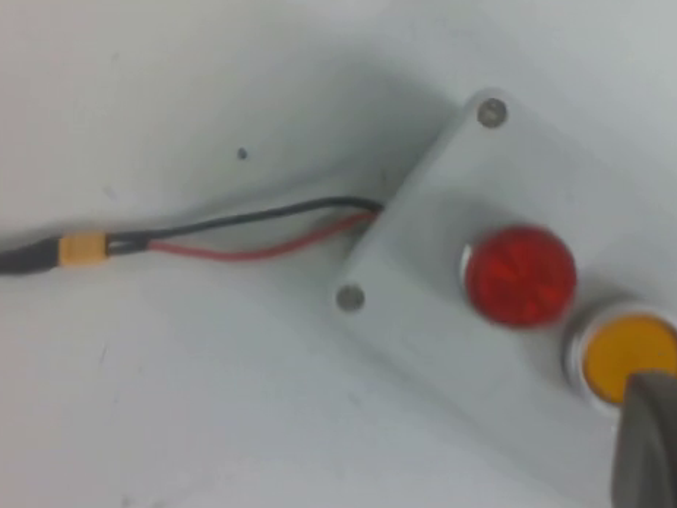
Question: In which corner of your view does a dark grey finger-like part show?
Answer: The bottom right corner

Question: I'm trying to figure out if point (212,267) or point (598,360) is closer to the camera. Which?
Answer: point (598,360)

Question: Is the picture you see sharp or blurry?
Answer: Slightly blurry

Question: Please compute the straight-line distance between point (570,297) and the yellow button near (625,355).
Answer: 0.9 inches

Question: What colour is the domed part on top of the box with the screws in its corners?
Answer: Red

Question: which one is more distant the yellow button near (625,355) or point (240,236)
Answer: point (240,236)

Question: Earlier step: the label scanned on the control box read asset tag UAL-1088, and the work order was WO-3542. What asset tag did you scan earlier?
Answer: The asset tag I scanned was UAL-1088.

